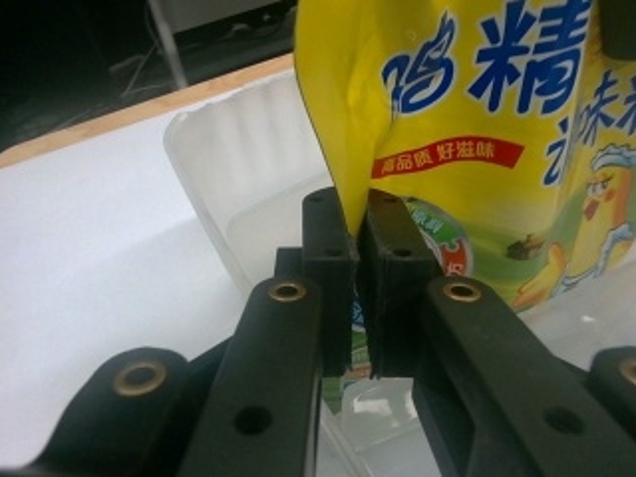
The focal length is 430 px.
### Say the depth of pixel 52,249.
10.2 inches

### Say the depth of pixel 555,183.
4.1 inches

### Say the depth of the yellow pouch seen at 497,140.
3.9 inches

